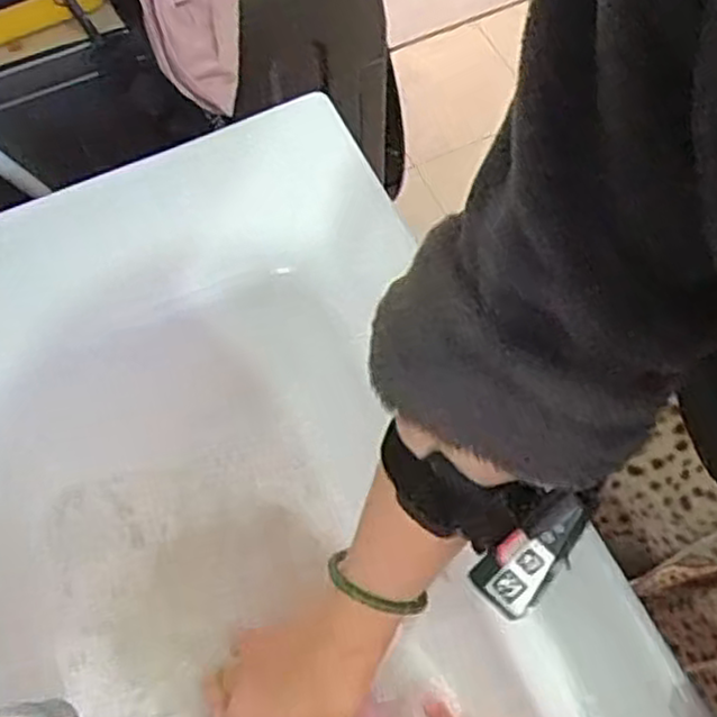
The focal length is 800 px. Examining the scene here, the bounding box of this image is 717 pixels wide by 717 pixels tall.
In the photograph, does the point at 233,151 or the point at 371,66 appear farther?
the point at 371,66

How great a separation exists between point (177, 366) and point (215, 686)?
0.692 ft

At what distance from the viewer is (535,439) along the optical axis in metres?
0.343

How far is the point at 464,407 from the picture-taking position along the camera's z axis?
13.77 inches

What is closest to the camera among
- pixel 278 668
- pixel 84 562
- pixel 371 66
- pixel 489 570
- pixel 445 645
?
pixel 489 570

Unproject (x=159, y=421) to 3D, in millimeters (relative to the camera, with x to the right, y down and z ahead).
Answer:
(-146, 46, 589)

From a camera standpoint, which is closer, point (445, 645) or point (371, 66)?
point (445, 645)

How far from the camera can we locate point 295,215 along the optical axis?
1.899 feet

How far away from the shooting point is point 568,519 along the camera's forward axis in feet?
1.286

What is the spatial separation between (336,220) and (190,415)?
0.588ft

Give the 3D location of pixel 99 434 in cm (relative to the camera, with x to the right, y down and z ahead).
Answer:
(-18.8, 5.5, 58.3)

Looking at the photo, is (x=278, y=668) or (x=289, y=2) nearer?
(x=278, y=668)

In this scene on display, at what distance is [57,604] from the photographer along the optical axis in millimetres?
573

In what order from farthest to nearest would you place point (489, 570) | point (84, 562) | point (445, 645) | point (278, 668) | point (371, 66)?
point (371, 66), point (84, 562), point (445, 645), point (278, 668), point (489, 570)

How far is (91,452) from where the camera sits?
58.4 cm

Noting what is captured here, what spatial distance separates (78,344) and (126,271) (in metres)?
0.061

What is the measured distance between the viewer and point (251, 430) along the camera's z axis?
60.1 centimetres

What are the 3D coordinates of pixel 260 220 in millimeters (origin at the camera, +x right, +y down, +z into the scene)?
(-72, -101, 579)

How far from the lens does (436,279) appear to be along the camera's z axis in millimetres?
345

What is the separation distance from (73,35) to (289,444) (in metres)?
0.358

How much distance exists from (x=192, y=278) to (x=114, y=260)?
0.058 metres

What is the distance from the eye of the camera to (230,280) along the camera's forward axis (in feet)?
1.867

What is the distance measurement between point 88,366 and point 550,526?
1.114 feet
